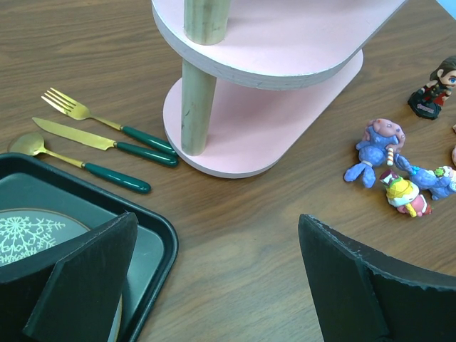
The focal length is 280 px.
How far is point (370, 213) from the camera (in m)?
0.38
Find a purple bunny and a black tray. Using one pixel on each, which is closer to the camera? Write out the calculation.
Purple bunny: pixel (383, 135), depth ≈ 37.3 cm
Black tray: pixel (32, 183), depth ≈ 32.0 cm
Depths: 32.0 < 37.3
Answer: black tray
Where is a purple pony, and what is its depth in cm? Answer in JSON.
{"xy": [439, 182], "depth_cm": 37.9}
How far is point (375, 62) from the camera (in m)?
0.52
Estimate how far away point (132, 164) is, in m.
0.35
